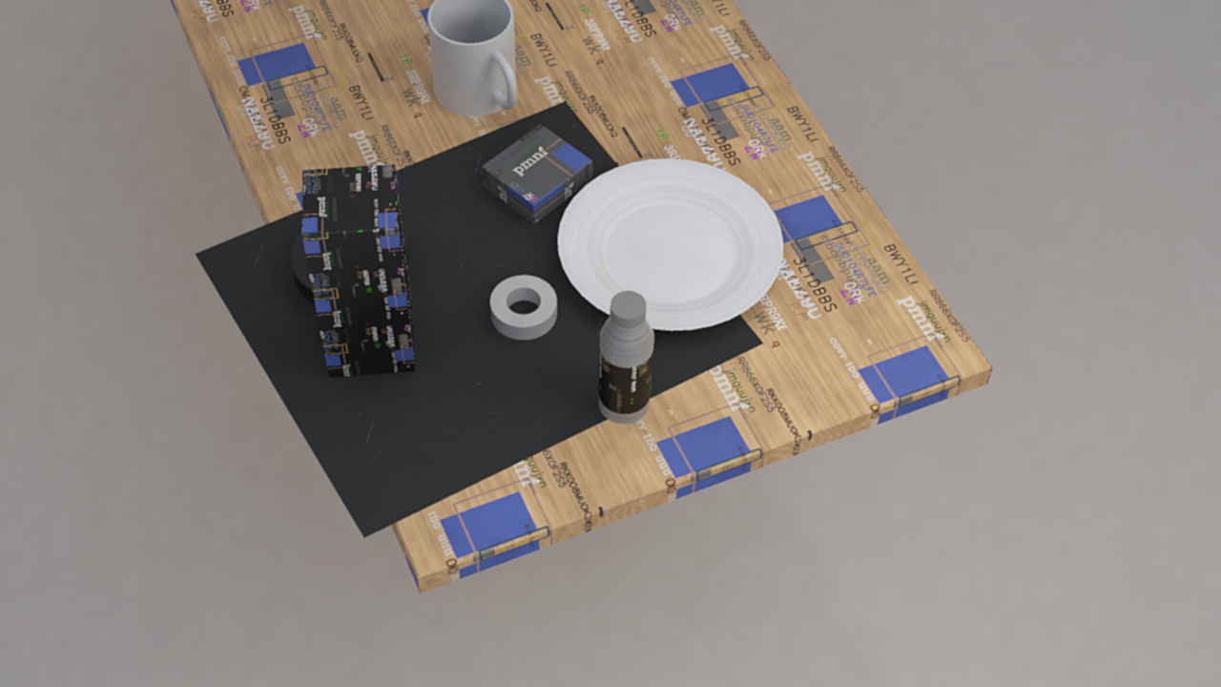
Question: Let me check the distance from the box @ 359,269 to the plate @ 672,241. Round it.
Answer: 0.3 m.

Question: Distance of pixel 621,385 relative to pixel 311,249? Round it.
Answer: 0.3 m.

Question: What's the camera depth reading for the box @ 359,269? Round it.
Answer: 1.4 m.

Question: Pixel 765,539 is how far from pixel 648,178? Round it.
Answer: 0.7 m.

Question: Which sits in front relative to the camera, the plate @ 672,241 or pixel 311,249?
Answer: Pixel 311,249.

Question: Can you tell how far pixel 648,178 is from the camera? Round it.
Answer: 1.7 m.

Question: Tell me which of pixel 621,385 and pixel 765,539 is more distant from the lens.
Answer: Pixel 765,539.

